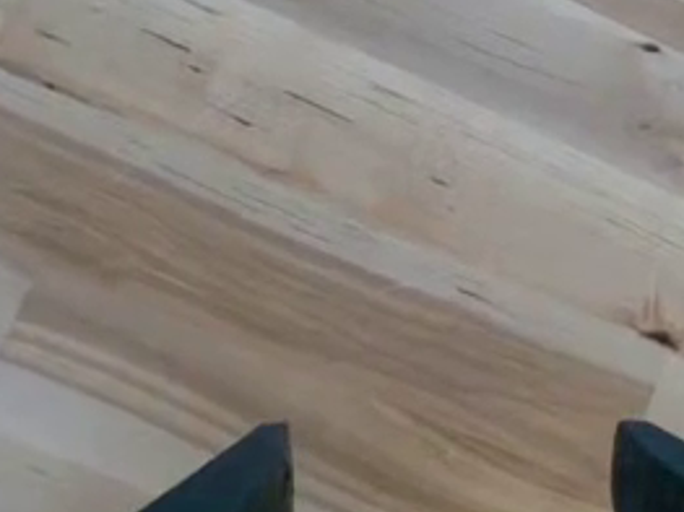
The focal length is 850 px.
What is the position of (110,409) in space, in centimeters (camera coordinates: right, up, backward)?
(-6.0, -4.0, -21.9)

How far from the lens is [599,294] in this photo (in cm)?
24.3

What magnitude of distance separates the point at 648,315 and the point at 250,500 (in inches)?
7.46

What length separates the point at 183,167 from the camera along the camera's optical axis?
235mm

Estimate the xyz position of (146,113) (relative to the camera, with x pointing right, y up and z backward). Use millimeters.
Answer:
(-53, 39, -237)

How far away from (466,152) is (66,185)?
0.11 meters

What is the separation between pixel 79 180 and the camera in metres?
0.23

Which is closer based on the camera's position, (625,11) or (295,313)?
(295,313)

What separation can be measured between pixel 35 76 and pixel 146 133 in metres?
0.03

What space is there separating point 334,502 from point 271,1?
0.467 feet

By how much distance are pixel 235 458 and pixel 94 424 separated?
13.7 cm

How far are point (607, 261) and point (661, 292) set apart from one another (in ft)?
0.06

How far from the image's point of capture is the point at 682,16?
0.27 m

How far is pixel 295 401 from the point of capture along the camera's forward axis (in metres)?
0.23

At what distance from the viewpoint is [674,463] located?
0.283 ft

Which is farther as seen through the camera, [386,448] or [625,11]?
[625,11]

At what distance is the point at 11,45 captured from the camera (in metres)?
0.24

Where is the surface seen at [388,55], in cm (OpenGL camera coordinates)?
(1.4, 5.8, -25.0)

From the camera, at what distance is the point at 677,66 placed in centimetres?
26.1

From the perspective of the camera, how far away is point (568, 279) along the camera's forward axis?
242mm
